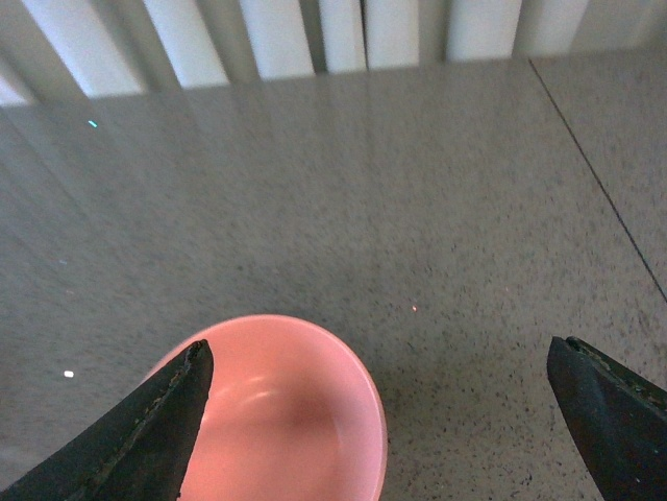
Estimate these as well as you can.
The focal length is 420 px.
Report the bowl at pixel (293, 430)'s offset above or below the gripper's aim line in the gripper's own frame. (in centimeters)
down by 15.2 cm
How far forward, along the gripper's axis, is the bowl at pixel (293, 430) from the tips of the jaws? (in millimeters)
roughly 91 mm
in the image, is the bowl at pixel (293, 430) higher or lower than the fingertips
lower
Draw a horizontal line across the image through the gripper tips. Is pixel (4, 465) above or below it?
below
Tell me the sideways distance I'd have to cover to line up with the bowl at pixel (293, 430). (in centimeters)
left by 3.3 cm
